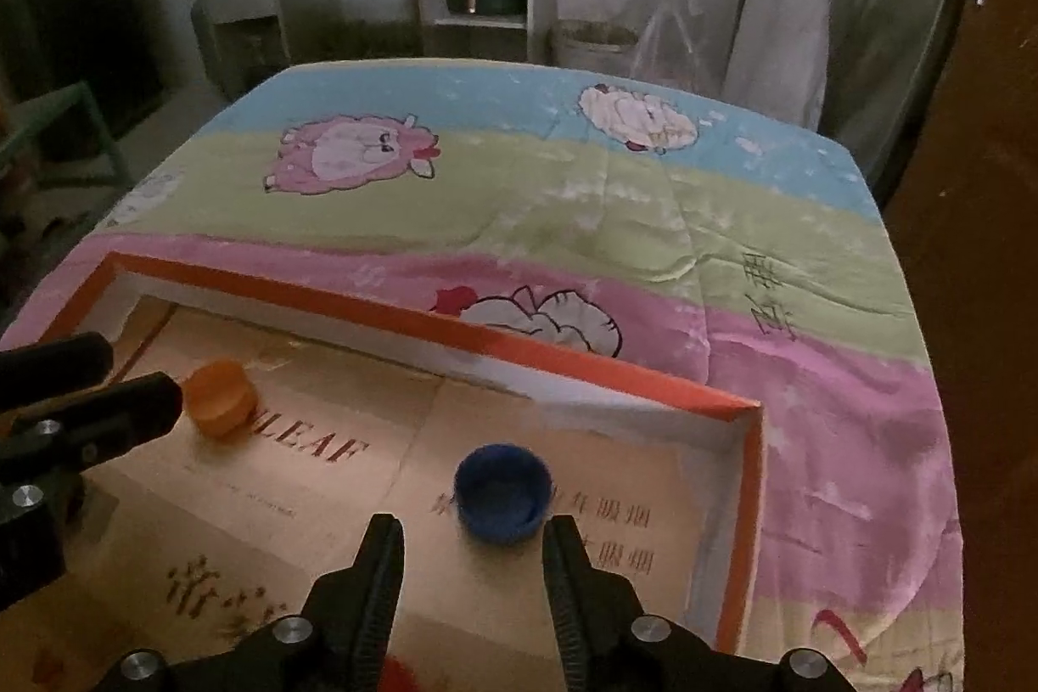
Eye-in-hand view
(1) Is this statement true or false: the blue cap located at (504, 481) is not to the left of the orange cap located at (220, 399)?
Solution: true
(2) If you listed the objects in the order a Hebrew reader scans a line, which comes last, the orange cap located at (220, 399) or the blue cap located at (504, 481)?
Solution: the orange cap
